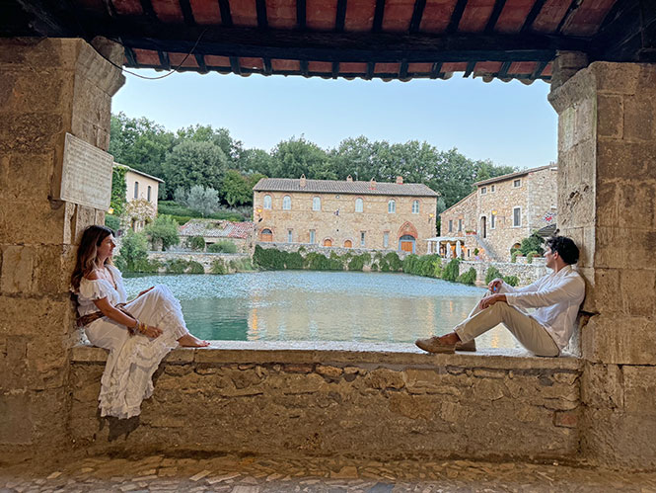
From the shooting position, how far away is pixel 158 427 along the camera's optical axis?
240 cm

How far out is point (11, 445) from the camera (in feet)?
7.42

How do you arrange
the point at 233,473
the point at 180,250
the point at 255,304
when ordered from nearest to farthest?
the point at 233,473, the point at 255,304, the point at 180,250

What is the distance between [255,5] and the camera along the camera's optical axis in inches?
91.6

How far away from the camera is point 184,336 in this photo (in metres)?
2.46

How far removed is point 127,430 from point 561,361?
8.25ft

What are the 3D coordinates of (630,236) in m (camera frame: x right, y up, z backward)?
(1.69, 0.05, -2.34)

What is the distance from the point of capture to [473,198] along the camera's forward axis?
1114 inches

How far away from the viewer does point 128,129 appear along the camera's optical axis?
3388 cm

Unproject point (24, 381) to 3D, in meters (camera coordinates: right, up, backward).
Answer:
(-1.65, -0.73, -2.27)

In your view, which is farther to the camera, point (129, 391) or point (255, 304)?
point (255, 304)

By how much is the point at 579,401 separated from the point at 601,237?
3.12ft

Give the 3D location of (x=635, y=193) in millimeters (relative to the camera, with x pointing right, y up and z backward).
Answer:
(1717, 297, -2344)

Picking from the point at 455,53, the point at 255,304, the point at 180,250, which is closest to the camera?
the point at 455,53

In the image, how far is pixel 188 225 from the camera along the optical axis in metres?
24.6

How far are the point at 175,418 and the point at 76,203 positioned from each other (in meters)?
1.35

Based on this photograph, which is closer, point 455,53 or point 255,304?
point 455,53

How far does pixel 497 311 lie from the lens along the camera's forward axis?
7.88 ft

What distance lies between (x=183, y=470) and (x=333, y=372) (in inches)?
36.6

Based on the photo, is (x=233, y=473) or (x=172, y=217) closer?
(x=233, y=473)

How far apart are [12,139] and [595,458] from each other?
12.1 feet

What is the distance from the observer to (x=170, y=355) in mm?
2405

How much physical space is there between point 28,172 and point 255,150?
45564 millimetres
